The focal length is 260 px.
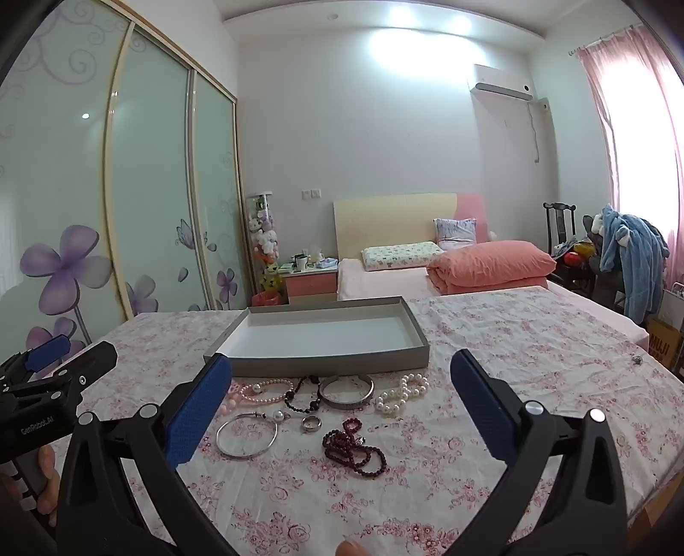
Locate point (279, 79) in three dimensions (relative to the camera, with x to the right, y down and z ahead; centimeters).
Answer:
(-62.5, -199.9, 206.3)

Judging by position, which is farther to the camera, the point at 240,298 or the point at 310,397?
the point at 240,298

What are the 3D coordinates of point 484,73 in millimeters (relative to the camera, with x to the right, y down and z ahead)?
(1491, -2133, 1829)

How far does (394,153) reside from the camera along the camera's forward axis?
224.8cm

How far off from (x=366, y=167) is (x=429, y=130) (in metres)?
0.754

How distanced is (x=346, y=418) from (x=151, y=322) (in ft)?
1.990

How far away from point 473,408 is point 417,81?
2902 mm

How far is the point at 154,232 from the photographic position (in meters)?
1.160

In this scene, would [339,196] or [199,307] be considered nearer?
[199,307]

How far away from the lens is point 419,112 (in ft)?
6.989

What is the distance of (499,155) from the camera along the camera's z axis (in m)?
2.195

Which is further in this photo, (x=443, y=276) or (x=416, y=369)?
(x=443, y=276)

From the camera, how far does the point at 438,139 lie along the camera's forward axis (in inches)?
86.28

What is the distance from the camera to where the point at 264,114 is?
2.163 m

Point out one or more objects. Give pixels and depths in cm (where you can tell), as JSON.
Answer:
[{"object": "flowery sheet", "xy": [535, 342], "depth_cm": 32.9}, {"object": "flat grey box", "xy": [316, 364], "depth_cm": 33.1}, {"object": "thin silver bangle", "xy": [247, 436]}, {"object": "white pearl bracelet", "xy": [402, 394]}, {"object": "black bead bracelet", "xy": [304, 396]}, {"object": "wide silver bangle", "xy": [346, 389]}]

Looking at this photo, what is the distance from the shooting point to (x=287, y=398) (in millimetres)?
295

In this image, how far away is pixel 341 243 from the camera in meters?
2.382

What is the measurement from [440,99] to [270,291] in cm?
252.0
